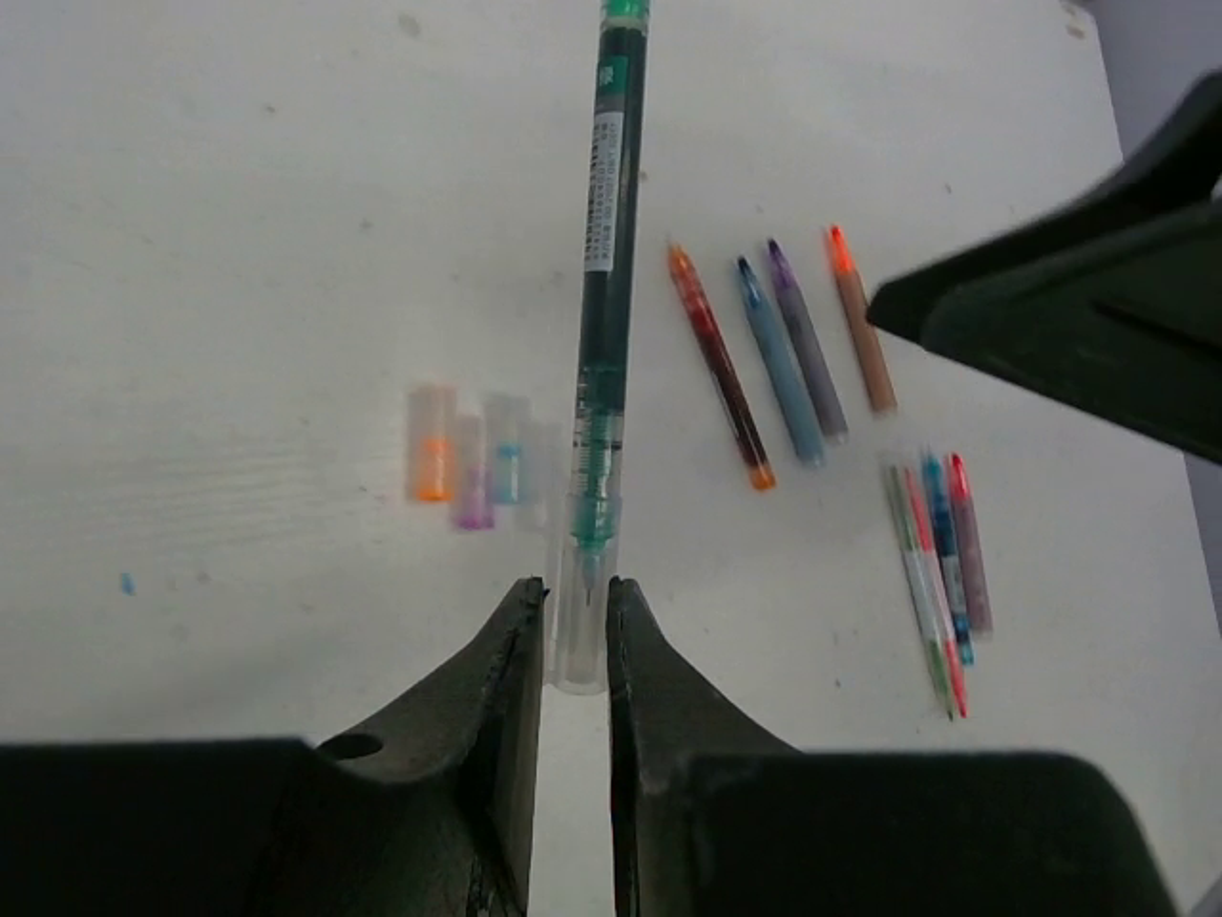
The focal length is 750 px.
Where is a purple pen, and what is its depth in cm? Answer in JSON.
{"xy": [791, 300], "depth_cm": 35.8}
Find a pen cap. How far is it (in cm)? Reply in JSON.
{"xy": [430, 402], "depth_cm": 25.8}
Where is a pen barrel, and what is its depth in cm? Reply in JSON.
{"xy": [850, 287], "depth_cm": 38.8}
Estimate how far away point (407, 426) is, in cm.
25.3
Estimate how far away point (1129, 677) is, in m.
0.51
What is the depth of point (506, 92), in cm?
29.2
